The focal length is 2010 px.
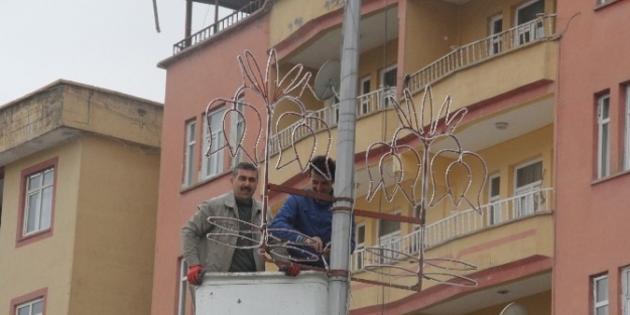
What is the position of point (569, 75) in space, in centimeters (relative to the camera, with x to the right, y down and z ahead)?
(397, -128, 3139)

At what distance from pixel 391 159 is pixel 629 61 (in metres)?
5.94

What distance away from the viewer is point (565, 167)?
31.2m

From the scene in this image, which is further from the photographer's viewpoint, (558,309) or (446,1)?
(446,1)

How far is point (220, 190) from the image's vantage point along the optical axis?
4062 centimetres

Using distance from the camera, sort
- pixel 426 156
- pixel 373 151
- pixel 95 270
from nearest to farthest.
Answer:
1. pixel 426 156
2. pixel 373 151
3. pixel 95 270

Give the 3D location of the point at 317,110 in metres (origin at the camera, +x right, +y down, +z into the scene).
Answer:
(0.04, -0.95, 40.09)

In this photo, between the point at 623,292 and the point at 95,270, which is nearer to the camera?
the point at 623,292

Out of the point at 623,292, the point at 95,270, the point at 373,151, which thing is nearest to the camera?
the point at 623,292

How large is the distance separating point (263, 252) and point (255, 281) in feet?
0.78

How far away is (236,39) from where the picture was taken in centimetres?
4091

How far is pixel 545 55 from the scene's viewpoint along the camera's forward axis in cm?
3156

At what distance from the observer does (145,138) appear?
4547 cm

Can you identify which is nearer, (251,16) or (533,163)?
(533,163)

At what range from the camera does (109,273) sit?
4469 centimetres

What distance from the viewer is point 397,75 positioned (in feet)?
116

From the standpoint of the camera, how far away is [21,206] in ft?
151

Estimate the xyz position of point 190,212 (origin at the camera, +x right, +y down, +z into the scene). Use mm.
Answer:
(-2581, 1145, 41500)

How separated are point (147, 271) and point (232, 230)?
96.8 ft

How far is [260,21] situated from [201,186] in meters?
3.81

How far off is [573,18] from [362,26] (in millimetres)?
6192

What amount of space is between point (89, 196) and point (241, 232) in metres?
27.7

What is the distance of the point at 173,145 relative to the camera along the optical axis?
42.7 meters
